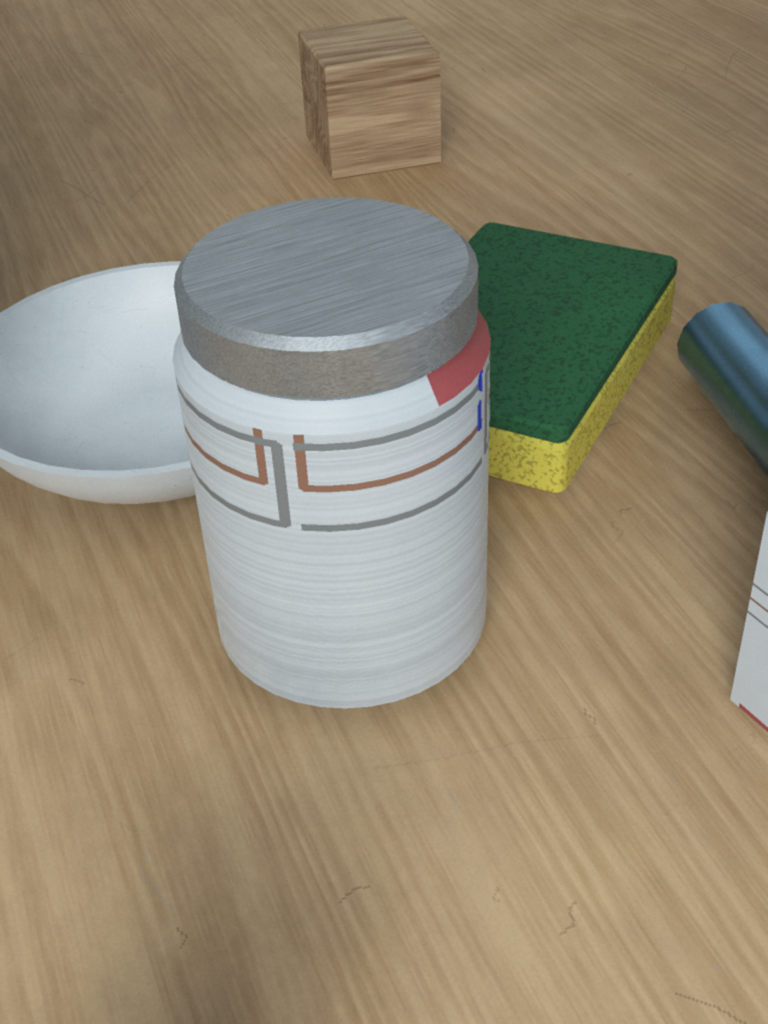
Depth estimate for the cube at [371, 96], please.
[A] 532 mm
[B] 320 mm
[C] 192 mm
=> A
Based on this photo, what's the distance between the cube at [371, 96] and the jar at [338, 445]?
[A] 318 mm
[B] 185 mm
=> A
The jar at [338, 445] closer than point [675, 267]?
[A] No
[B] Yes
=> B
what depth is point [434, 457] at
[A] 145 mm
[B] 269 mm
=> B
